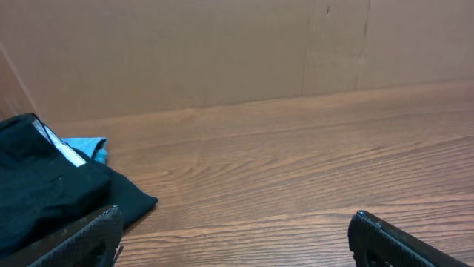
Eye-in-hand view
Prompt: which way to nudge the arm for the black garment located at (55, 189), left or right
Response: Left

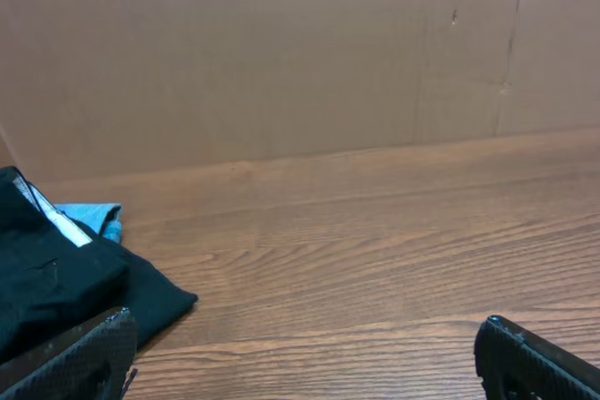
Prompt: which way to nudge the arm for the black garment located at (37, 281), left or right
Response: Left

